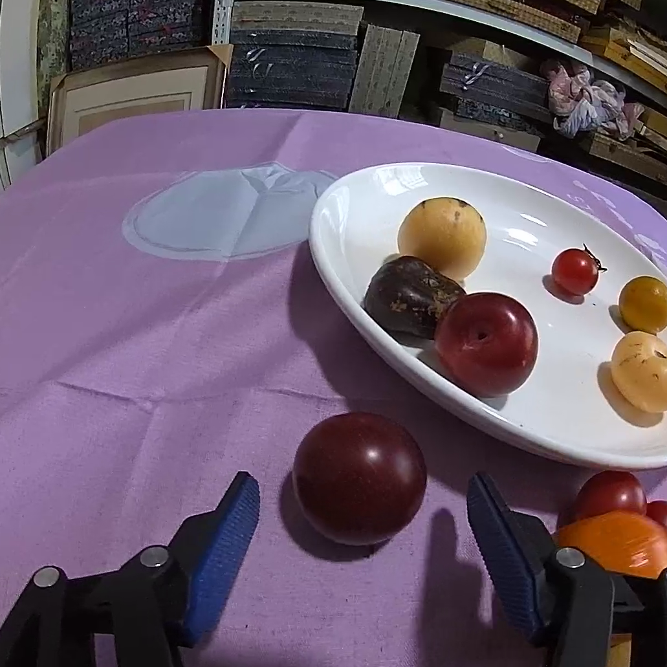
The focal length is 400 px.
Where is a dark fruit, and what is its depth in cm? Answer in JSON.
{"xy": [360, 471], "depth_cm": 10.3}
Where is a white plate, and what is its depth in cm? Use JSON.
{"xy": [568, 413], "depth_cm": 16.3}
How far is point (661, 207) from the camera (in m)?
1.11
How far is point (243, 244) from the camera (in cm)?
22.4
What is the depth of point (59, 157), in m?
0.33
